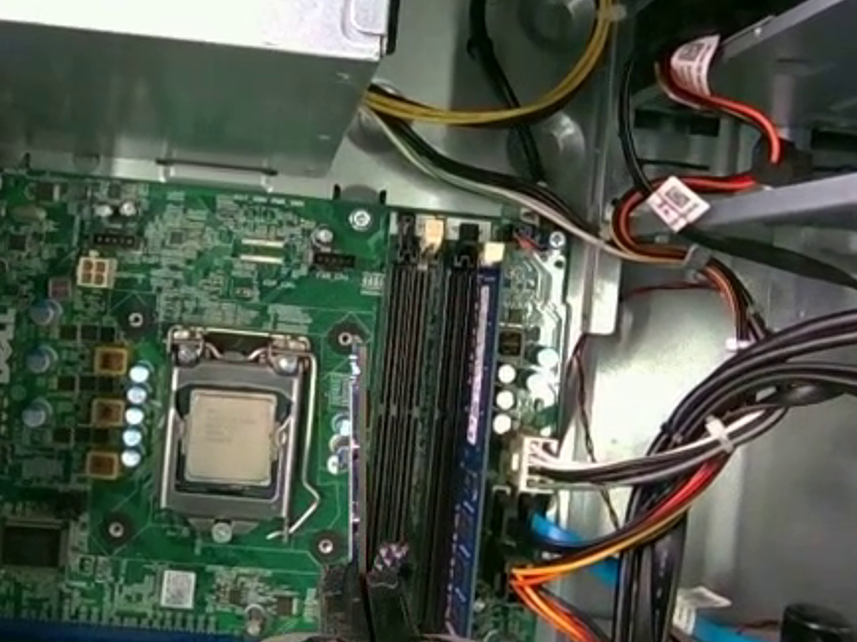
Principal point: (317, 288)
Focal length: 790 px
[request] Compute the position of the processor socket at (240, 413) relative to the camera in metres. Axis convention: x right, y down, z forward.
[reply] (-0.027, 0.044, 0.275)
